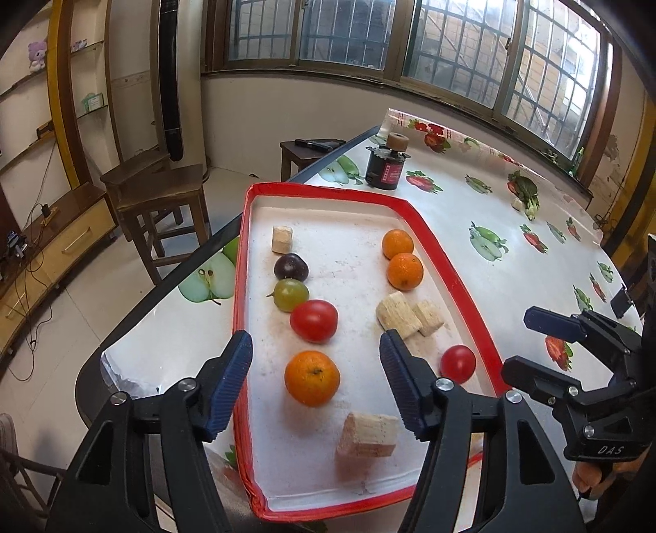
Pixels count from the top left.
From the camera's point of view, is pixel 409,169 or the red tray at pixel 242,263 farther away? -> pixel 409,169
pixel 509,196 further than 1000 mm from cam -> no
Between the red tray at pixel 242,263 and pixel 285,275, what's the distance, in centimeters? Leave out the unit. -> 3.7
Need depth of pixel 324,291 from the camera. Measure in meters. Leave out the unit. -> 0.220
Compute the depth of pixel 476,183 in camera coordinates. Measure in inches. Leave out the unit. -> 19.6
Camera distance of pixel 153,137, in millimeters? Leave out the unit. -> 1520
